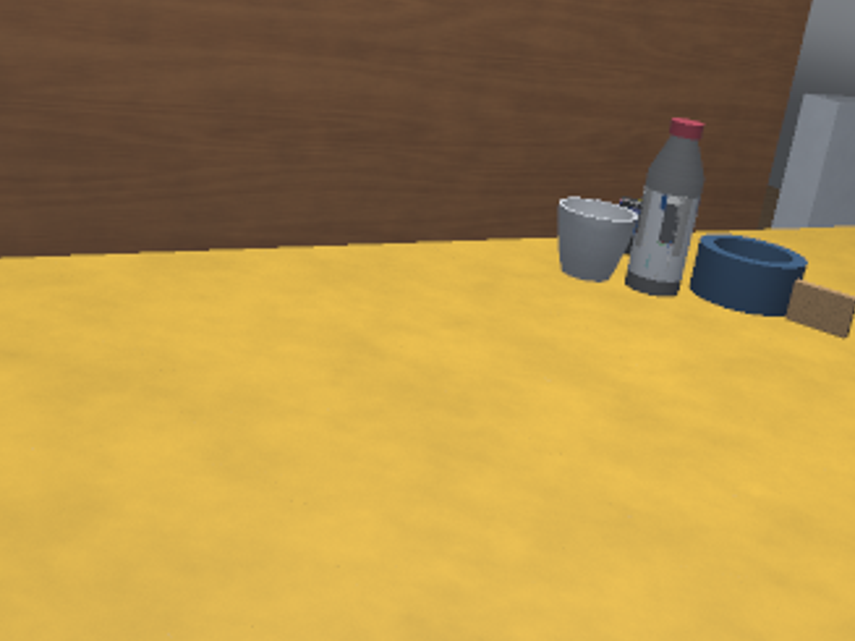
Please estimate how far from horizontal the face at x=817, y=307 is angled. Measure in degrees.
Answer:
90
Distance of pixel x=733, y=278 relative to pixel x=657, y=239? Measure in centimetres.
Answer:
8
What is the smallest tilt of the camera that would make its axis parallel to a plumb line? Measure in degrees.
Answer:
71
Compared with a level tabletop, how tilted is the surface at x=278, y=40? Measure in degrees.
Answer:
90
